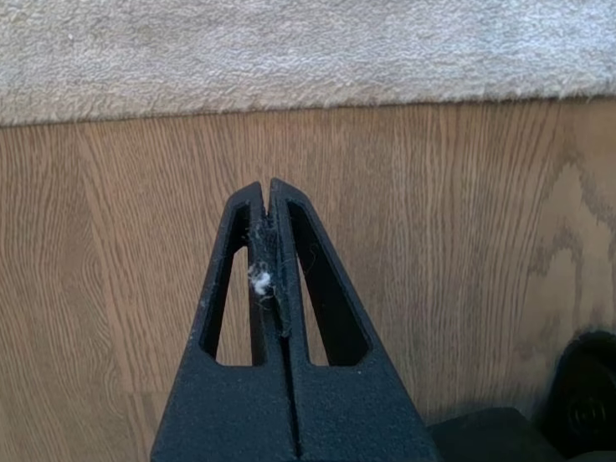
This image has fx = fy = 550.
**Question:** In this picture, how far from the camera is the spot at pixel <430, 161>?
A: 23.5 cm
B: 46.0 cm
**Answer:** B: 46.0 cm

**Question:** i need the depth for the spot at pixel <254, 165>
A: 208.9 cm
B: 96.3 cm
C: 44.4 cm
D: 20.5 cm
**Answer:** C: 44.4 cm

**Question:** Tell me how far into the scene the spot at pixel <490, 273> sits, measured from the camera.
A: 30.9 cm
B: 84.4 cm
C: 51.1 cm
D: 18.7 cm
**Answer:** C: 51.1 cm

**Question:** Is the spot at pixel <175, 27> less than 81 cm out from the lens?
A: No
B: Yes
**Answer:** B: Yes

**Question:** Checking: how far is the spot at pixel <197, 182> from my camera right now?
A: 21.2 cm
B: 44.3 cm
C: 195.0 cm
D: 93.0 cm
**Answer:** B: 44.3 cm

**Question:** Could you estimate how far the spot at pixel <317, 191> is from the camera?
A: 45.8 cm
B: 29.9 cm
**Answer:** A: 45.8 cm

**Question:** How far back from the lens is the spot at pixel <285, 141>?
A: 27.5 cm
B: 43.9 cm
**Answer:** B: 43.9 cm

